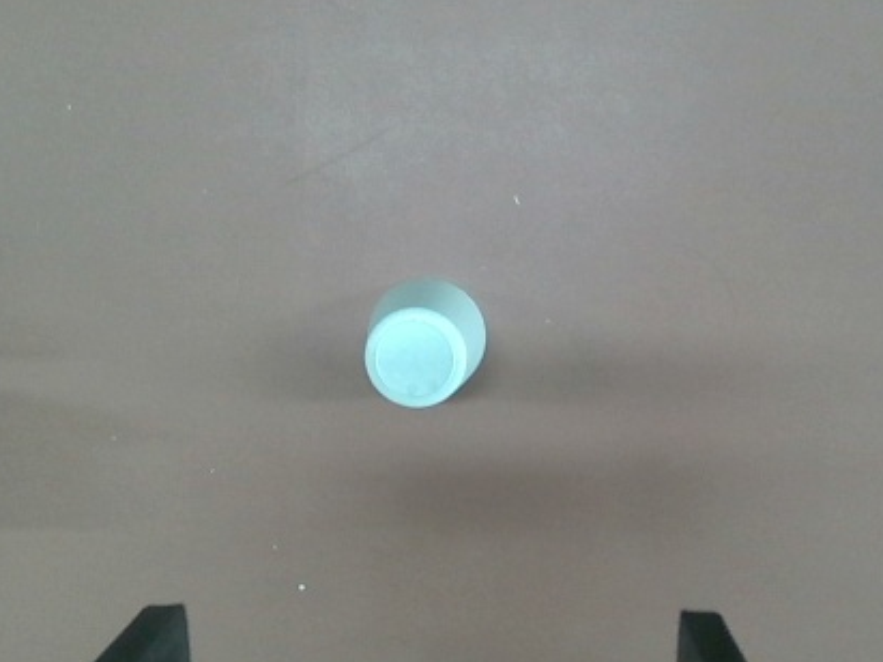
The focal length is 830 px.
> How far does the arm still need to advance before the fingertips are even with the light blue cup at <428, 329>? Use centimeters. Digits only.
29.4
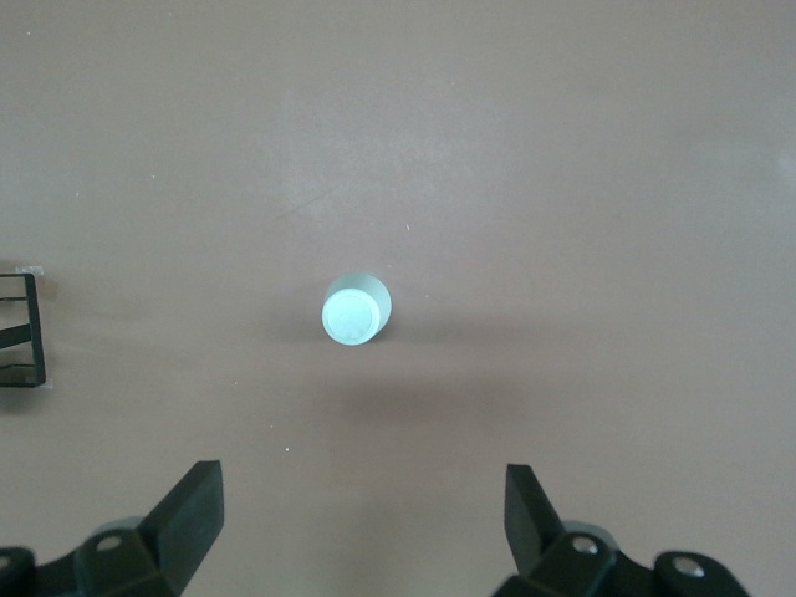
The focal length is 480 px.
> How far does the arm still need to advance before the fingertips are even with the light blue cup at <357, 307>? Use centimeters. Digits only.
30.3
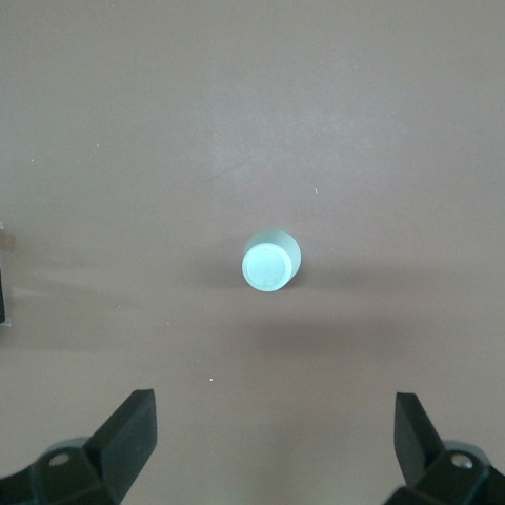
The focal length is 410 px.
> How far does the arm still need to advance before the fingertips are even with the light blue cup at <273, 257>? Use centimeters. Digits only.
29.6
